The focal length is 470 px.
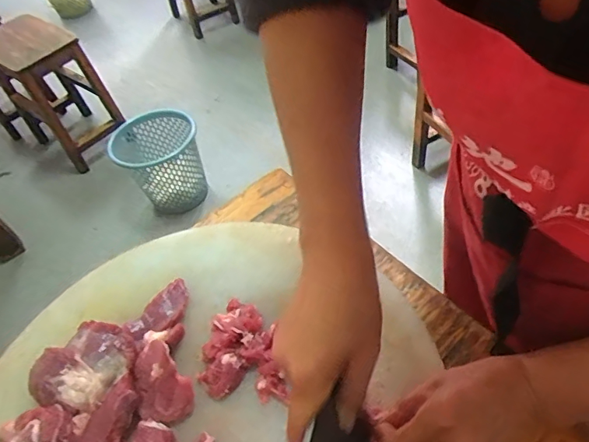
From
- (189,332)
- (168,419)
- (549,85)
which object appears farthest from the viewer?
(189,332)

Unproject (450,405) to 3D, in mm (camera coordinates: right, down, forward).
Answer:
(105, 125, 313)

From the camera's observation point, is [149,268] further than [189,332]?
Yes

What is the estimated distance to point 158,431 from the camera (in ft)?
1.267

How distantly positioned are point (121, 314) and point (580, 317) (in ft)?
1.323

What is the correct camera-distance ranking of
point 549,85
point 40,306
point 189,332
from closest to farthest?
1. point 549,85
2. point 189,332
3. point 40,306

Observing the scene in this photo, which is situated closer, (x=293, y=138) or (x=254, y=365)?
(x=293, y=138)

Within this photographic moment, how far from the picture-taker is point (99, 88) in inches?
72.67

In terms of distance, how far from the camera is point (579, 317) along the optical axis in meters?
0.332

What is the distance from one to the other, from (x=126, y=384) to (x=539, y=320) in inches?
13.07

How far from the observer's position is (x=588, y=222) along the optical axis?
0.677 feet

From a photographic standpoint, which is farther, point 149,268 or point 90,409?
point 149,268

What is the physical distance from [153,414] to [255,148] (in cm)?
157.7

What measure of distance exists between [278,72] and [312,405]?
0.702 feet

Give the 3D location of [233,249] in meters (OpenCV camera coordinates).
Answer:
(-0.065, 0.031, 0.514)

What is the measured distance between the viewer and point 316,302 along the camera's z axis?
299 millimetres

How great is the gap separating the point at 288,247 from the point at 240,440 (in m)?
0.191

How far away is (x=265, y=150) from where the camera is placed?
1.917 meters

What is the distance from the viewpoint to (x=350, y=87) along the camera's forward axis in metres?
0.309

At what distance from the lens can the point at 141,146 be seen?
5.275 ft

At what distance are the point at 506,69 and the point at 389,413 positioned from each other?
0.286 meters

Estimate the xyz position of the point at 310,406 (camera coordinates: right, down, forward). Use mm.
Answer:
(10, 112, 285)

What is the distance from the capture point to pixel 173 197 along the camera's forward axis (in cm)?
162.2
